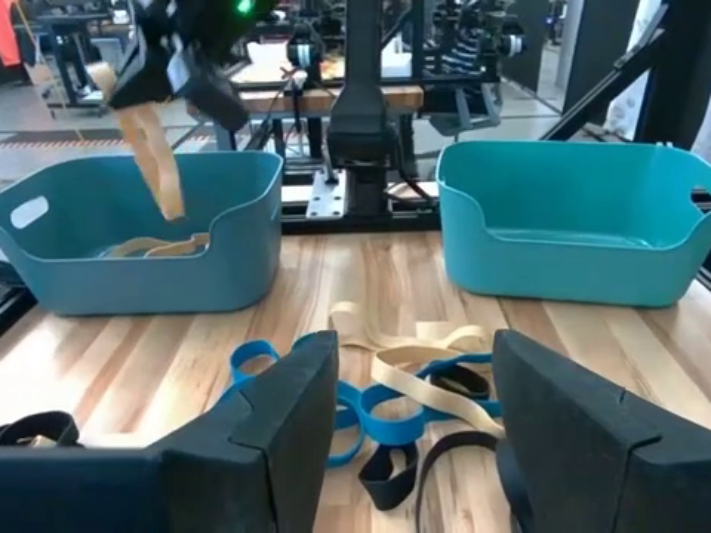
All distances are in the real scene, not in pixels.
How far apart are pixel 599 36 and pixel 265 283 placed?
3334mm

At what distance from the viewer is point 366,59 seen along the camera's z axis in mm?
567

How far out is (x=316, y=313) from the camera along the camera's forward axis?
0.49 m

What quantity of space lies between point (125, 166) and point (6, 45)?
5.56 meters

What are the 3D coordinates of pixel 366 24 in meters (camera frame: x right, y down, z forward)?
(0.013, -0.280, 0.555)

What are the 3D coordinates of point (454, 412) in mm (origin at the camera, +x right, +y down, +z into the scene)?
(73, 108, 350)

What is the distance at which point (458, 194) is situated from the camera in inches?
17.51

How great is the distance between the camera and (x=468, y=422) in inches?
13.91

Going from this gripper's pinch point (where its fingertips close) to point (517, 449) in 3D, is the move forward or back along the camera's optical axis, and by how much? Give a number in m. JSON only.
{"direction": "back", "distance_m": 0.018}

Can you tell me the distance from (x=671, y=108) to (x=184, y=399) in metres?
0.62

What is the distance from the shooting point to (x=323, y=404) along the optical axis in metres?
0.09

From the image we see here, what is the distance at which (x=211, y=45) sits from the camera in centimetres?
35.7

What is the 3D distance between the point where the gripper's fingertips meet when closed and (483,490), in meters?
0.24

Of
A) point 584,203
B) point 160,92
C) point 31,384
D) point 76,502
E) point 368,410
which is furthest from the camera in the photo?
point 584,203

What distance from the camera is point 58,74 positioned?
16.338 ft

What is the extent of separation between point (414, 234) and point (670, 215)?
303 mm

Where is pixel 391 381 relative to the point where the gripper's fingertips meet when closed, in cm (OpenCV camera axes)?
(1.2, 6.6, 25.2)

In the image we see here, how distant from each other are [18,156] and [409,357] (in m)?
4.72

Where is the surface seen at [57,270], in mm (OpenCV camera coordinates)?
(-280, 4, 461)

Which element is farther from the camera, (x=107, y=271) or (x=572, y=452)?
(x=107, y=271)

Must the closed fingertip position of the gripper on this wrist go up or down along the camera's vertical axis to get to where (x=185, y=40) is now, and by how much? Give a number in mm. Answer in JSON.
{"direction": "up", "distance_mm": 182}

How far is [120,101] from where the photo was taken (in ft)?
1.26

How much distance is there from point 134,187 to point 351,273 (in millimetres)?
296

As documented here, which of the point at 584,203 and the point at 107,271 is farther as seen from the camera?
the point at 584,203

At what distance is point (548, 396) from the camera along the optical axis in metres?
0.08

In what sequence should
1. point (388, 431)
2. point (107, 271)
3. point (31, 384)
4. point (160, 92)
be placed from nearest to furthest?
1. point (388, 431)
2. point (160, 92)
3. point (31, 384)
4. point (107, 271)

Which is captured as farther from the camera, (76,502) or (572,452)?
(572,452)
